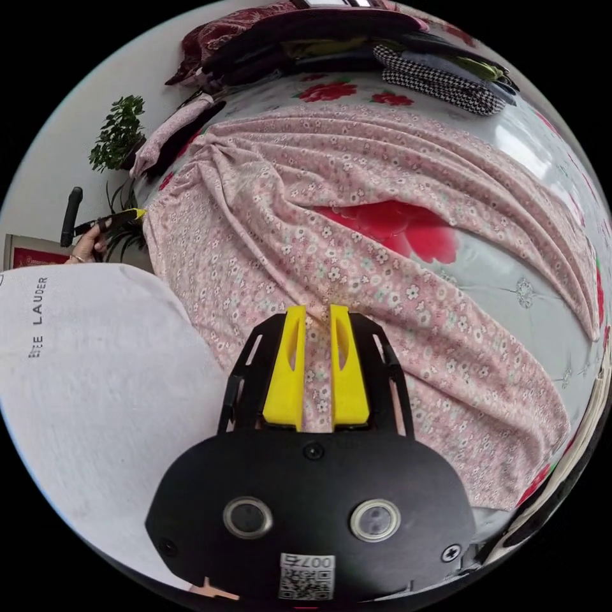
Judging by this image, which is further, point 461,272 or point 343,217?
point 343,217

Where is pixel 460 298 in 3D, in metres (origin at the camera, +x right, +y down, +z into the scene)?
(0.133, -0.012, 0.122)

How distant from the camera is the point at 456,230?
129mm

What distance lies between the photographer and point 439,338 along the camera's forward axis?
128mm

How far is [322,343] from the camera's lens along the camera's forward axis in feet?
0.532

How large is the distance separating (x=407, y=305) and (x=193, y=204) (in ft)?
1.231

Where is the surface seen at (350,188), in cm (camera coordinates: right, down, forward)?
(4.4, -13.0, 15.8)

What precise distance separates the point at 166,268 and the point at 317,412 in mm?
325

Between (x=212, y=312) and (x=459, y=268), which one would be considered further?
(x=212, y=312)

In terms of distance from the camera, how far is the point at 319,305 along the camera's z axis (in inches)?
6.57

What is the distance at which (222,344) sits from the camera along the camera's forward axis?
0.663 feet

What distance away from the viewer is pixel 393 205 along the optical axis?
0.499 feet

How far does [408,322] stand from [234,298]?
0.182 meters

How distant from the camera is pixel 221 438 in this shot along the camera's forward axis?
0.046 m

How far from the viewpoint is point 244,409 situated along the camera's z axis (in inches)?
2.42

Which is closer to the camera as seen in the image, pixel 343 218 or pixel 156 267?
pixel 343 218

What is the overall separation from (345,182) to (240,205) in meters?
0.135

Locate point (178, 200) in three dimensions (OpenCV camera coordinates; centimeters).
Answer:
(-28.2, -24.2, 28.2)

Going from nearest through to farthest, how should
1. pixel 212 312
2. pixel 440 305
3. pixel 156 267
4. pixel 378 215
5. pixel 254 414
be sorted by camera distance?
pixel 254 414
pixel 440 305
pixel 378 215
pixel 212 312
pixel 156 267

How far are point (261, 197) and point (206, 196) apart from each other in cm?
14.7

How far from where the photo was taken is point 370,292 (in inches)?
5.78

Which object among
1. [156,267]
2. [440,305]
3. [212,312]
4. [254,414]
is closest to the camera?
[254,414]

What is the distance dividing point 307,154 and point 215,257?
0.178 meters
